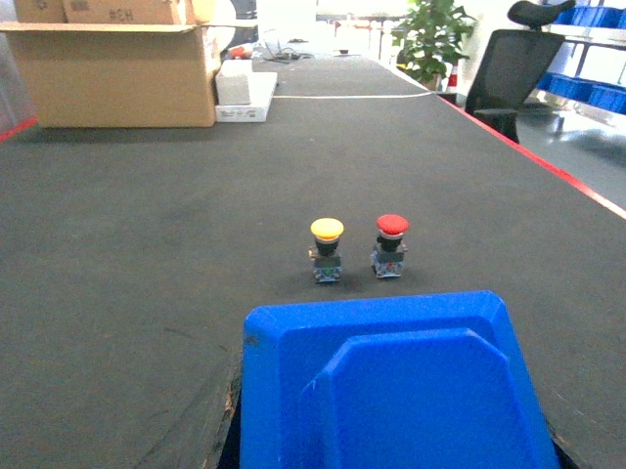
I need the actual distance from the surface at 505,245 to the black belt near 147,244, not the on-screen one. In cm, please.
Straight line: 53.4cm.
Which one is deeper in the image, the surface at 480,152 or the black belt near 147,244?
The surface at 480,152 is further.
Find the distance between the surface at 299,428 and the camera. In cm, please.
About 6.1cm from the camera.
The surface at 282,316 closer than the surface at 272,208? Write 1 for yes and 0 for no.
1
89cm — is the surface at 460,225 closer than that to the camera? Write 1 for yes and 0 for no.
1
